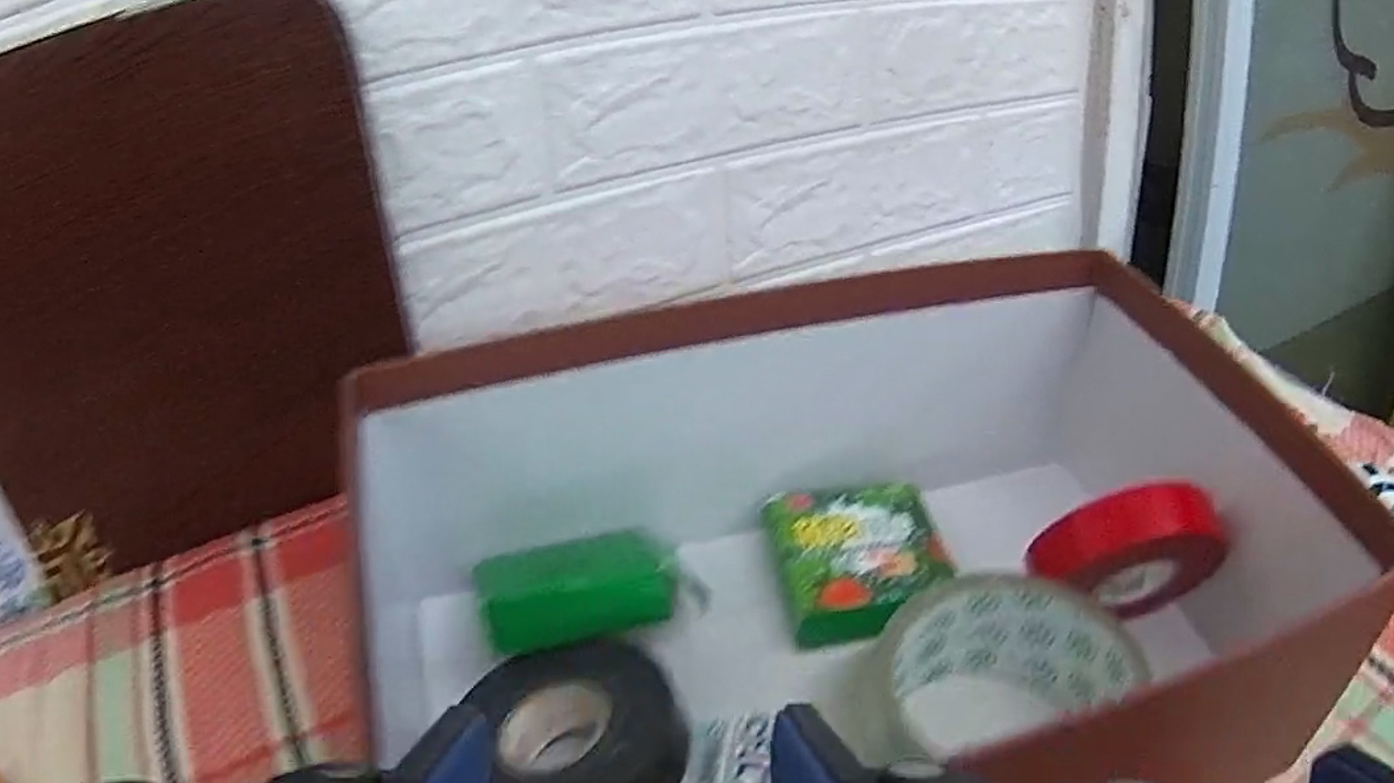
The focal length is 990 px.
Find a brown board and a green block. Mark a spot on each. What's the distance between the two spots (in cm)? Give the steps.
Brown board: pixel (124, 277), depth ≈ 36.1 cm
Green block: pixel (574, 588), depth ≈ 31.4 cm
Offset in the image plane ≈ 22.4 cm
Depth offset = 36.1 − 31.4 = 4.7 cm
Total distance = √(offset in the image plane² + depth offset²) = √(22.4² + 4.7²) = 22.9 cm
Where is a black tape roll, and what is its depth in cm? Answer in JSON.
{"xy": [580, 745], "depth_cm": 28.8}
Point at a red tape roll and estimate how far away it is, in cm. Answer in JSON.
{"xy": [1128, 534], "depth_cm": 28.3}
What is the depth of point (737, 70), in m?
0.47
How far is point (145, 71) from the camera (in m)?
0.33
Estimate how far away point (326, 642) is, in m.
0.36
